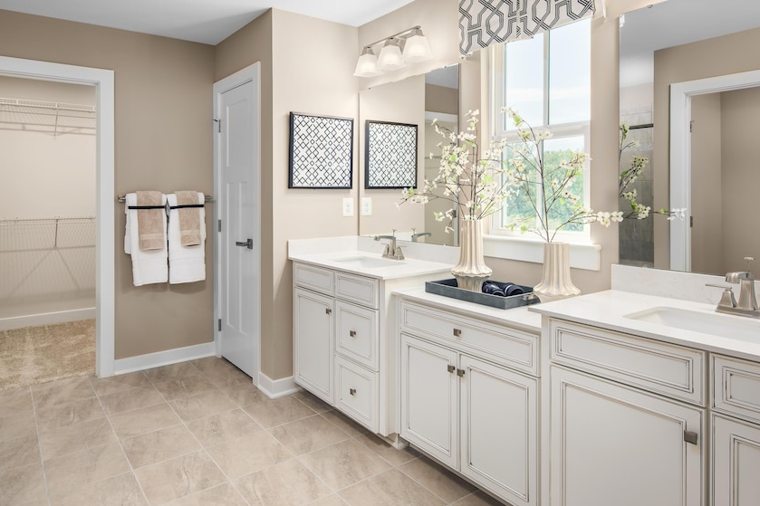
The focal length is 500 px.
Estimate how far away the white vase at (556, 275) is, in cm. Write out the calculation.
Edges: (556, 242), (556, 300)
Actual size ≈ 23.6 cm
Size in the image = 300 − 242 = 58 px
Depth = focal length × actual size / size in the image = 500 × 23.6 / 58 = 203.4 cm
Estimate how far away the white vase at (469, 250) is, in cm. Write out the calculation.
Edges: (479, 219), (468, 290)
Actual size ≈ 34.4 cm
Size in the image = √((479 − 468)² + (290 − 219)²) = 72 px
Depth = focal length × actual size / size in the image = 500 × 34.4 / 72 = 238.9 cm
